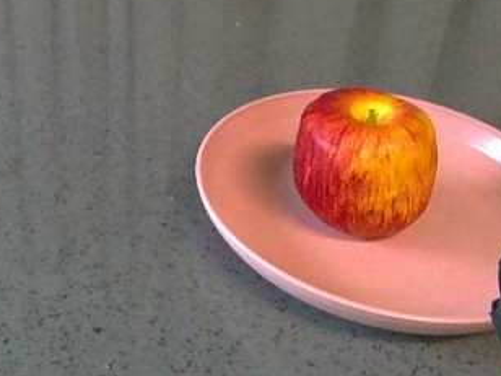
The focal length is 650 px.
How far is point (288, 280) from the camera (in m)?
0.27
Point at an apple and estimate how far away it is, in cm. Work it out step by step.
Pixel: (365, 163)
Endpoints: (295, 146), (435, 181)
Size in pixels = sqrt((435 - 295)**2 + (181 - 146)**2) = 144 px
True size ~ 6.8 cm
Depth = focal length * true size / size in pixels = 650 * 6.8 / 144 = 30.7 cm
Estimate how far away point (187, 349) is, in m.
0.27
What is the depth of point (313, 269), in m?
0.31
